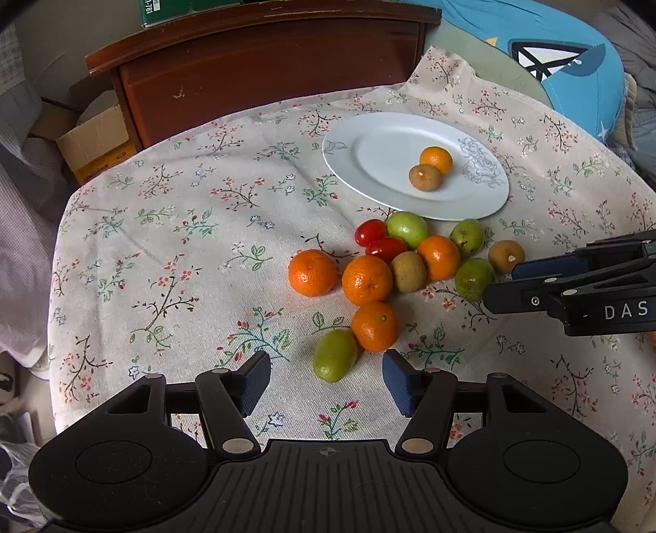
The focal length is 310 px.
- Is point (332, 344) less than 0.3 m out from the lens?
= Yep
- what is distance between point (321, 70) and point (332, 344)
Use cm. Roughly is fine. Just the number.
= 37
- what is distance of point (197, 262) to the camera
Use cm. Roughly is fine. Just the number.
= 22
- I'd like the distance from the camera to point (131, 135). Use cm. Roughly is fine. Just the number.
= 29
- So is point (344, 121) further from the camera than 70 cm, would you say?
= Nope
